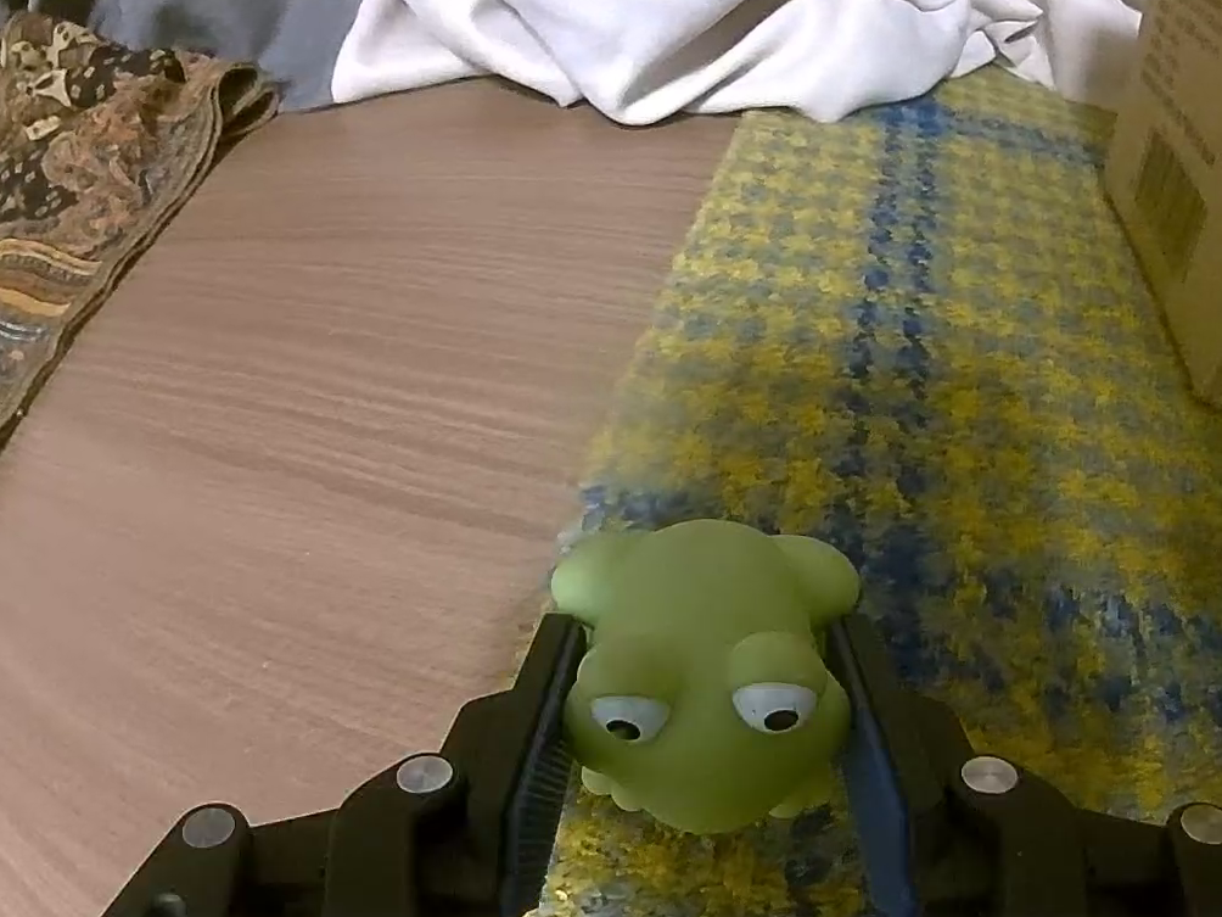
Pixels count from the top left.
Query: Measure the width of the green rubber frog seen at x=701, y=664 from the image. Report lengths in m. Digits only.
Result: 0.031
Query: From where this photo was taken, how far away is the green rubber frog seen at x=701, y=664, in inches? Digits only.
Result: 3.6
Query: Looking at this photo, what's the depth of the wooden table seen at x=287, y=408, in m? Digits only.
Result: 0.226
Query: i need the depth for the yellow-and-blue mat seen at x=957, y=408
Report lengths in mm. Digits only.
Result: 208
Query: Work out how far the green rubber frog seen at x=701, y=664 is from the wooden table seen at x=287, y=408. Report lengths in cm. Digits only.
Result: 20.0
